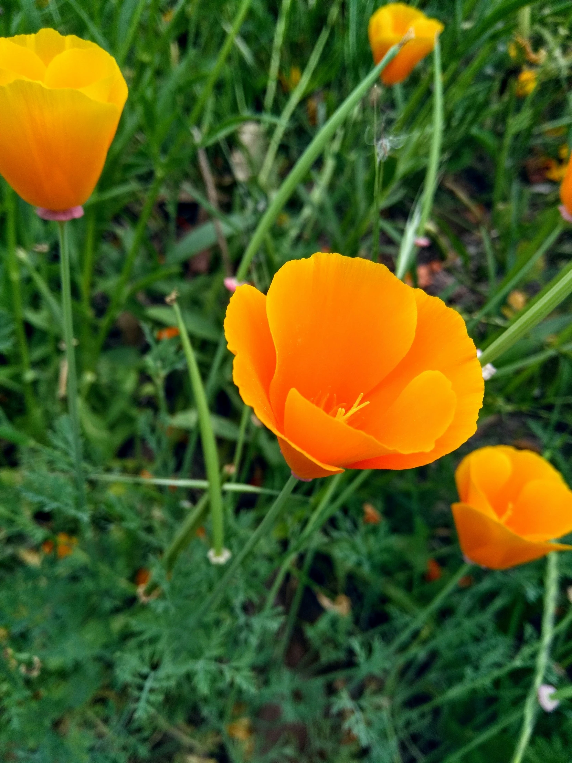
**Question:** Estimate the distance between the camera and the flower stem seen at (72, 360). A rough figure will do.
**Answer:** Around 202mm.

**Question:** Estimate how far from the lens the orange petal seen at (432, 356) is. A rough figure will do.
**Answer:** Maybe 173mm.

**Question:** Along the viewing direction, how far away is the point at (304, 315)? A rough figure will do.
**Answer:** Its depth is about 177mm.

